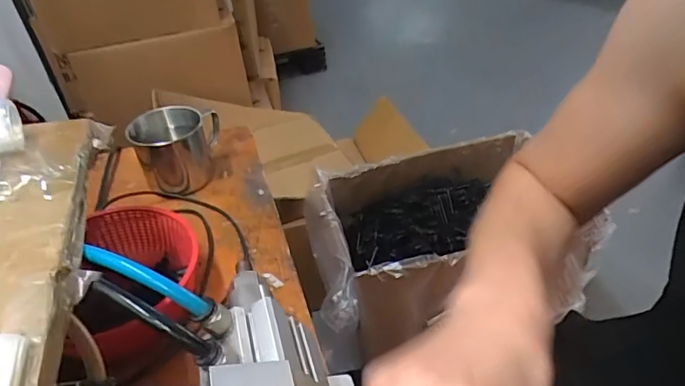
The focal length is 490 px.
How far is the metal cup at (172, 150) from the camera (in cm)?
50.7
